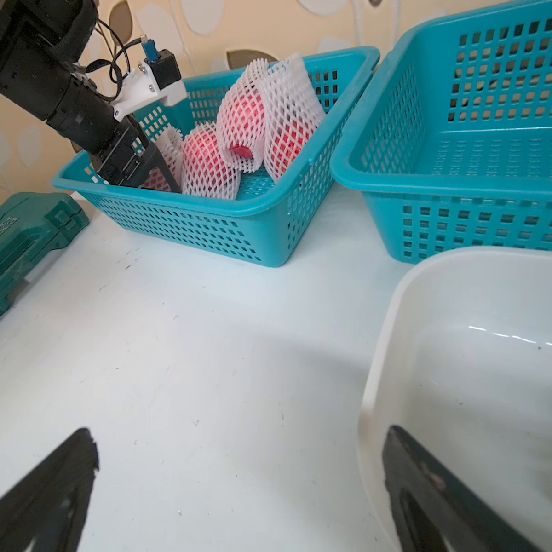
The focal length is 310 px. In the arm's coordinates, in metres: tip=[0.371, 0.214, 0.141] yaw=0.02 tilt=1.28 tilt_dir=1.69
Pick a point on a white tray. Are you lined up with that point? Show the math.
White tray: pixel (522, 346)
Spot straight below the gripper: (305, 526)
Error right in the picture ~ 0.152 m
Error up in the picture ~ 0.078 m
Picture right, in the arm's axes = (cos(yaw), sin(yaw)) = (cos(0.02), sin(0.02)) = (1.000, 0.020)
Picture up, in the arm's axes = (-sin(yaw), cos(yaw)) = (-0.020, 1.000)
Move = error right * picture right + error up * picture up = 0.152 * (1.000, 0.020) + 0.078 * (-0.020, 1.000) = (0.150, 0.081) m
Goal = tip + move = (0.371, 0.214) + (0.150, 0.081) = (0.521, 0.295) m
Distance to move = sqrt(0.150**2 + 0.081**2) = 0.170 m
Lined up (within 0.02 m)? 0.170 >= 0.02, so no
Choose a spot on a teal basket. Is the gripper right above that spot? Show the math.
Teal basket: pixel (503, 142)
Spot straight below the gripper: (305, 526)
Error right in the picture ~ 0.253 m
Error up in the picture ~ 0.283 m
Picture right, in the arm's axes = (cos(yaw), sin(yaw)) = (cos(0.02), sin(0.02)) = (1.000, 0.020)
Picture up, in the arm's axes = (-sin(yaw), cos(yaw)) = (-0.020, 1.000)
Move = error right * picture right + error up * picture up = 0.253 * (1.000, 0.020) + 0.283 * (-0.020, 1.000) = (0.247, 0.288) m
Goal = tip + move = (0.371, 0.214) + (0.247, 0.288) = (0.618, 0.502) m
Distance to move = sqrt(0.247**2 + 0.288**2) = 0.379 m
Lined up (within 0.02 m)? 0.379 >= 0.02, so no
